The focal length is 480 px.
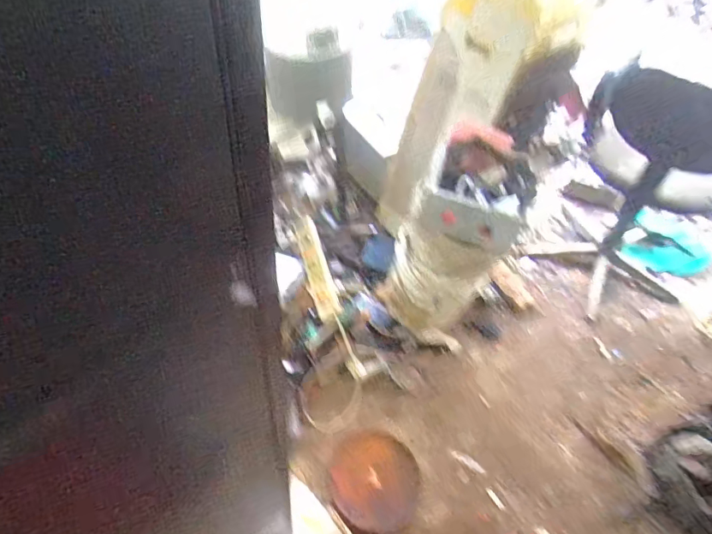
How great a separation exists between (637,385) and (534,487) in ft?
1.691

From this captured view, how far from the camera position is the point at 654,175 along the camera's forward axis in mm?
1381

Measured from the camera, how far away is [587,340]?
5.474 feet

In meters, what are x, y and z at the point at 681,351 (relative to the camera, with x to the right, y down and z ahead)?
(1.048, 0.273, 1.653)

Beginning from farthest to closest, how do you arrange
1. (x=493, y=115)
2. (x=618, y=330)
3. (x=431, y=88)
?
1. (x=618, y=330)
2. (x=431, y=88)
3. (x=493, y=115)

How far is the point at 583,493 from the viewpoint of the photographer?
135.3cm

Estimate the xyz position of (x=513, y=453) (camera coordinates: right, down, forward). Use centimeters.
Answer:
(44.6, 53.3, 142.2)

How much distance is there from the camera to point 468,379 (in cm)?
153.3

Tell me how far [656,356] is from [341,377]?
1035 millimetres

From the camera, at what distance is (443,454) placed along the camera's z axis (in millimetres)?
1420

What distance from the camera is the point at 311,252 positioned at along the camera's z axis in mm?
1626

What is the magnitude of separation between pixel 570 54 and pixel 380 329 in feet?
2.969

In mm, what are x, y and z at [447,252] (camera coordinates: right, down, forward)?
(240, -40, 1307)

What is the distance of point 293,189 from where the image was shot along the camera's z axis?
1.985 m

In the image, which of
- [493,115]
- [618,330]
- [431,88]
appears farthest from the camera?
[618,330]

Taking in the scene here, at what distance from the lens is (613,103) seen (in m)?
1.390

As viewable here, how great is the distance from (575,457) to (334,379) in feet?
2.343

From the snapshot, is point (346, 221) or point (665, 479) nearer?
point (665, 479)

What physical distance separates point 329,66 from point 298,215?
63.8 cm

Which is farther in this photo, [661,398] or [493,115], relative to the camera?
[661,398]

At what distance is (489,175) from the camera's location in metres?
1.295

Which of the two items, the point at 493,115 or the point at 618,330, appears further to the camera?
the point at 618,330

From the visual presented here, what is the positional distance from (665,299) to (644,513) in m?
0.767
